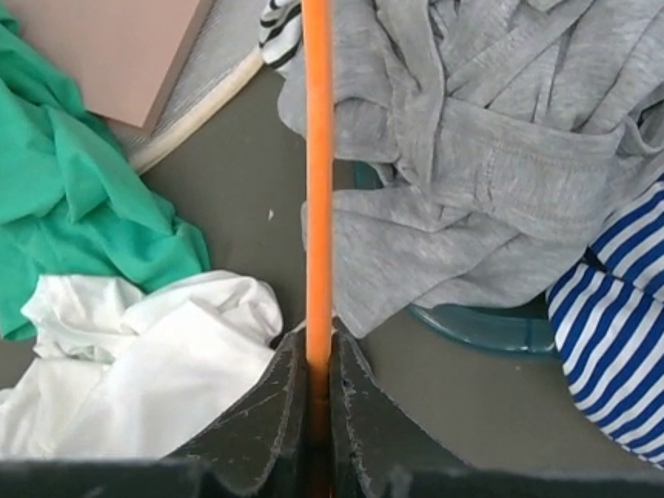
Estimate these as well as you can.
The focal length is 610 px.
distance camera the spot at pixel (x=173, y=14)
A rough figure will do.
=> 438 millimeters.
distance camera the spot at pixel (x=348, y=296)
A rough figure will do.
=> 295 millimeters.
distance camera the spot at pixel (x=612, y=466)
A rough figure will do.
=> 323 millimeters.
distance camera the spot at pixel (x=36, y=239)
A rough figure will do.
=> 403 millimeters.
